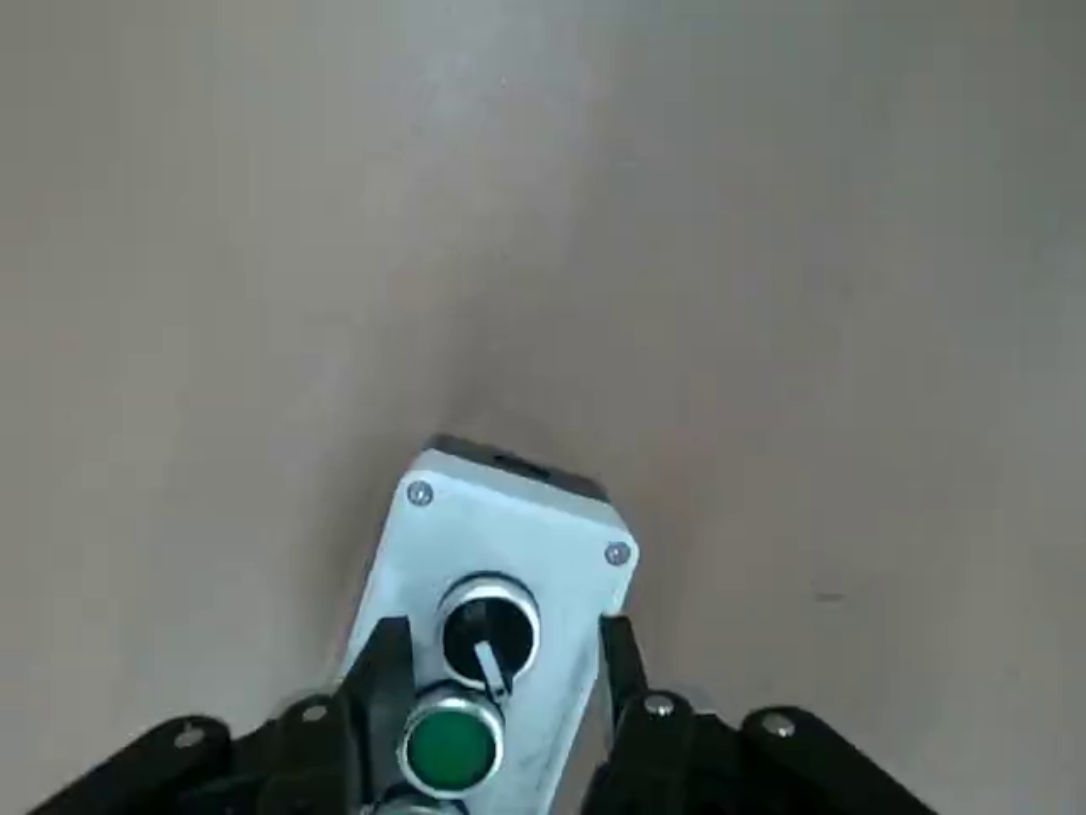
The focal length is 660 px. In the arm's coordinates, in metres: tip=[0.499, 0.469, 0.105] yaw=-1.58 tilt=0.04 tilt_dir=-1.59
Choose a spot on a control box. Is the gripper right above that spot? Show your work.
Control box: at (489, 627)
Where the gripper would land: (510, 609)
Error right in the image ≈ -0.005 m
Error up in the image ≈ -0.004 m
Image right, in the arm's axes = (cos(yaw), sin(yaw)) = (cos(-1.58), sin(-1.58)) = (-0.009, -1.000)
Image up, in the arm's axes = (-sin(yaw), cos(yaw)) = (1.000, -0.009)
Move = error right × image right + error up × image up = -0.005 × (-0.009, -1.000) + (-0.004) × (1.000, -0.009) = (-0.004, 0.005) m
Target = tip + move = (0.499, 0.469) + (-0.004, 0.005) = (0.495, 0.474) m
Distance to move = √((-0.004)² + 0.005²) = 0.006 m
Lined up (within 0.02 m)? 0.006 < 0.02, so yes
